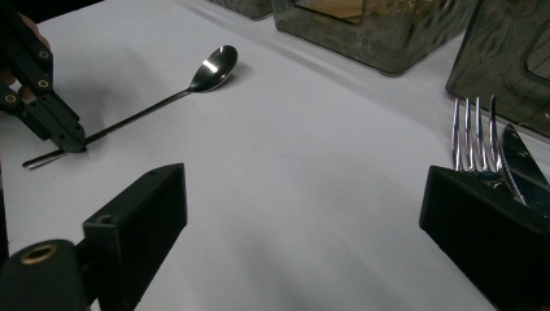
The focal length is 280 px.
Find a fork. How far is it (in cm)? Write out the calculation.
Position in the image: (481, 163)
Endpoints: (453, 157), (498, 146)
Size in pixels = sqrt((498 - 453)^2 + (157 - 146)^2) = 46 px
Physical size ≈ 2.4 cm
Depth = focal length * physical size / size in pixels = 280 * 2.4 / 46 = 14.6 cm
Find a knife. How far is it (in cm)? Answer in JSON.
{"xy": [528, 178], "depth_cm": 13.7}
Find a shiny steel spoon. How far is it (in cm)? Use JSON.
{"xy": [217, 68], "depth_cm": 23.7}
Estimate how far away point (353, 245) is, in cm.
13.4
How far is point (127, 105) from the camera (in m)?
0.245
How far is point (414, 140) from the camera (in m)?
0.169
